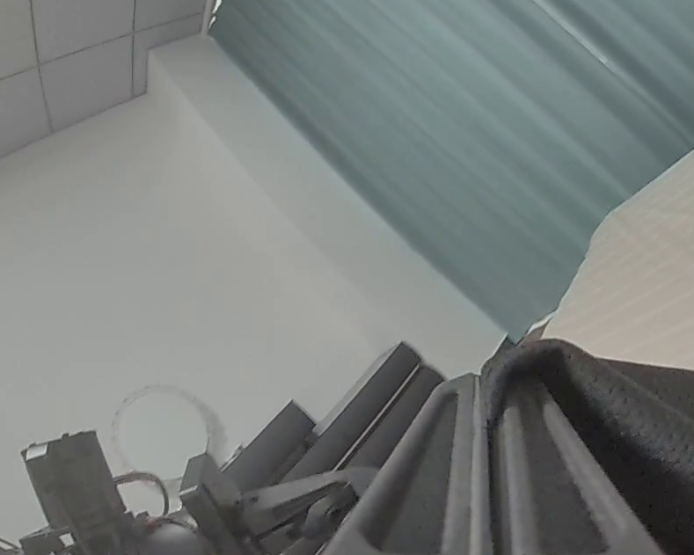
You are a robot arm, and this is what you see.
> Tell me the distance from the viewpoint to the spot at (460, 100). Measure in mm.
Approx. 1928 mm.
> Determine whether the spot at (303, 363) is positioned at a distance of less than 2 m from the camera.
No.
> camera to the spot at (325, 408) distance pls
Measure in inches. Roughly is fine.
Approx. 103 in.
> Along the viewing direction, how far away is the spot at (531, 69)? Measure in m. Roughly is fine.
Approx. 1.59 m.
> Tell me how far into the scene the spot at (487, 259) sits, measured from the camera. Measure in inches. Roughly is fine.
Approx. 97 in.
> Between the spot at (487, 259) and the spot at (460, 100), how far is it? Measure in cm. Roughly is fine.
Approx. 93 cm.
